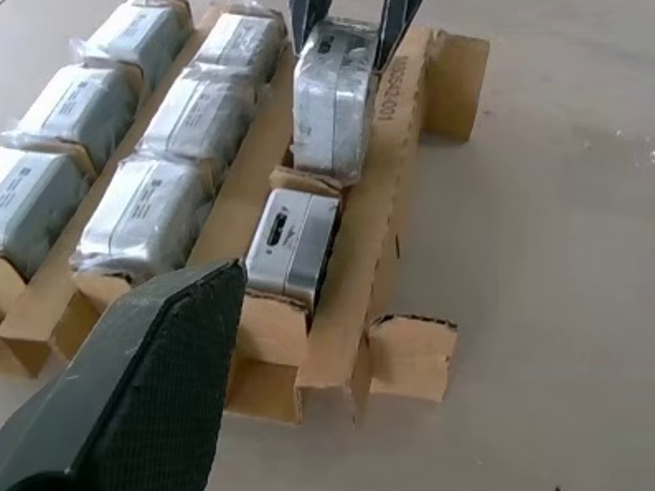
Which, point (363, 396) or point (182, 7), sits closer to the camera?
point (363, 396)

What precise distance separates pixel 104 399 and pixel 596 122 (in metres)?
0.282

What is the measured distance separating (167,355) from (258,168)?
16.1cm

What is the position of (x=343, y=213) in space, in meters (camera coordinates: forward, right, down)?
(0.220, 0.006, -0.011)

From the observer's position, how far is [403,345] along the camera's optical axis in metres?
0.184

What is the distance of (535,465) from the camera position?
195mm

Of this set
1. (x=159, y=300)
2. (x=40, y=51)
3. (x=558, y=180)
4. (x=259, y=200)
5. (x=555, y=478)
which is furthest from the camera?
(x=40, y=51)

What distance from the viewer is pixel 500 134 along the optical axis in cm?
29.1

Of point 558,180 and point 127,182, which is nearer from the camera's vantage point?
point 127,182

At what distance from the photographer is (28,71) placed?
324 mm

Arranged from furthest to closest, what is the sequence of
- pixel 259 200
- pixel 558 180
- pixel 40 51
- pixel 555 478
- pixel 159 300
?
1. pixel 40 51
2. pixel 558 180
3. pixel 259 200
4. pixel 555 478
5. pixel 159 300

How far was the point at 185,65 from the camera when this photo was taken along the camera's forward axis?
0.270m

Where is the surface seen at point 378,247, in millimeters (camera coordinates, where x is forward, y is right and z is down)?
(208, 17, 1)

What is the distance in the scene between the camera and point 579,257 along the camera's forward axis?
24.6cm

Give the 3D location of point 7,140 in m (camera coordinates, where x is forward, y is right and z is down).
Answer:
(0.226, -0.104, -0.034)

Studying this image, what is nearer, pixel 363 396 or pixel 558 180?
pixel 363 396

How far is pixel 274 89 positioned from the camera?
0.259 m

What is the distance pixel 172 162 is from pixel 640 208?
18.7 centimetres

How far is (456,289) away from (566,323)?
0.042 meters

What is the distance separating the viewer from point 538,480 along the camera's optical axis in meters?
0.192

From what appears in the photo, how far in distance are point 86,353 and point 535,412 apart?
167 mm

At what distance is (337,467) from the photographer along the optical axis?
19.9cm

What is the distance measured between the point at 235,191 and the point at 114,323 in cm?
14.9
